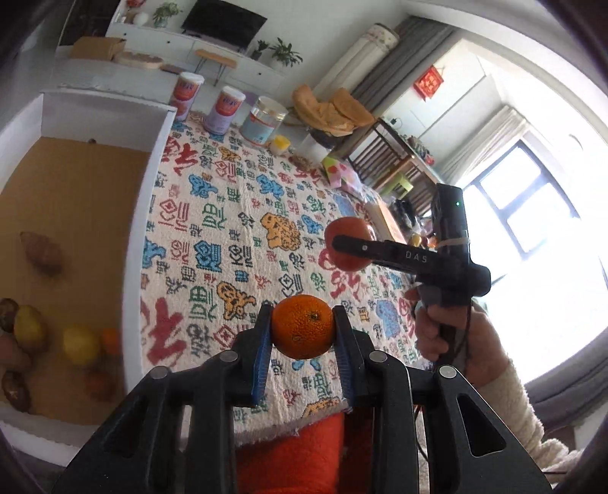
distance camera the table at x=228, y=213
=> 0.4 m
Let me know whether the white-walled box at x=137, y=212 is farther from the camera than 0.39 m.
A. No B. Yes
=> A
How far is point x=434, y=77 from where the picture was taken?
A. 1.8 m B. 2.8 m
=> A
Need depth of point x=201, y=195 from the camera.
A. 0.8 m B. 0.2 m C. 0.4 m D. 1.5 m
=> C
